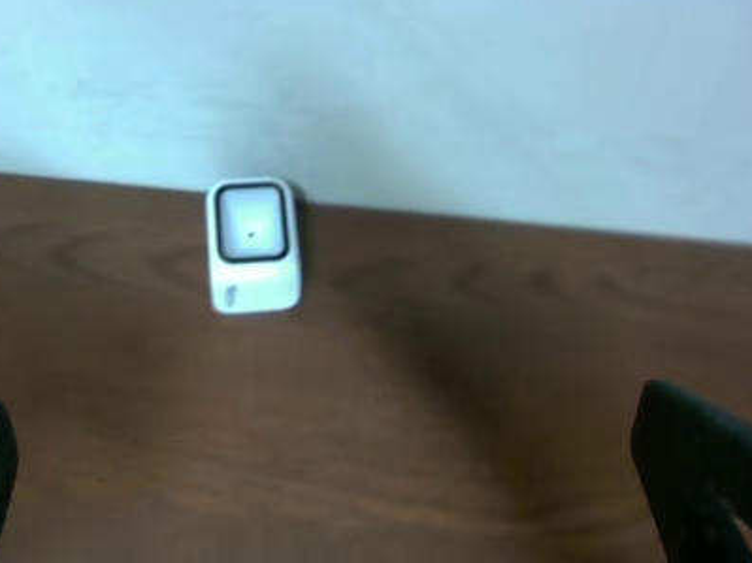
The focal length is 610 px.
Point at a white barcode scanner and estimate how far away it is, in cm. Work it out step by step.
Pixel: (249, 204)
Endpoints: (249, 180), (258, 311)
Size in pixels = √((258 - 249)² + (311 - 180)²) = 131 px
True size ≈ 13.6 cm
Distance = focal length × true size / size in pixels = 610 × 13.6 / 131 = 63.3 cm
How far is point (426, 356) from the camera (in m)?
0.63
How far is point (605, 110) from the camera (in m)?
0.60
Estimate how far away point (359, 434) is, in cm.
57.9
